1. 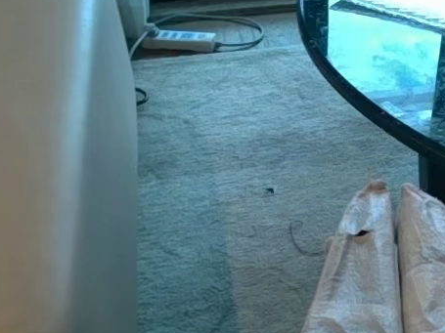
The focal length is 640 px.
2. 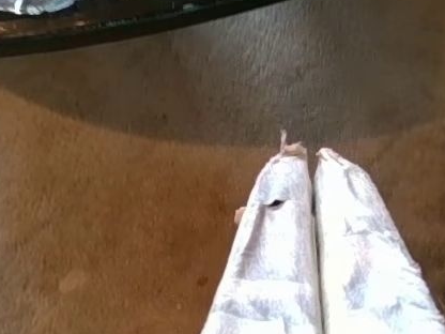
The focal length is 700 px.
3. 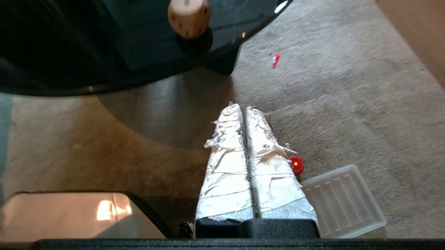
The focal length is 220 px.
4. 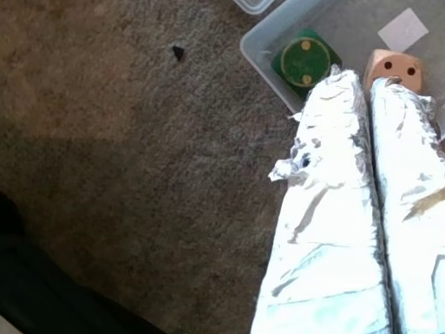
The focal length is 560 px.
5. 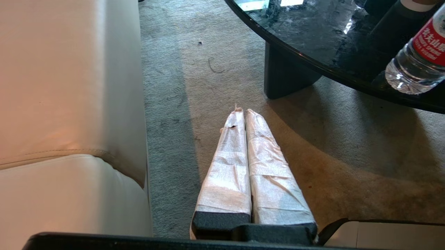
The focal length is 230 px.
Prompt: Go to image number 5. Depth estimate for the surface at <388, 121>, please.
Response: 0.83 meters

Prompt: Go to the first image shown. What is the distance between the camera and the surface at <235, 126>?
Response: 1.44 meters

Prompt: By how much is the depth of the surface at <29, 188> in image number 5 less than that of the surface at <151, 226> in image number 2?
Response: 0.40 meters

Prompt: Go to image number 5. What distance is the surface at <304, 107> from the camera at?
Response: 0.86 meters

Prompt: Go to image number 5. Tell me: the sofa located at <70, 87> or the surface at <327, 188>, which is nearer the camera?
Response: the sofa located at <70, 87>

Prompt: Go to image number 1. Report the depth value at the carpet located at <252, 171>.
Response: 1.30 meters

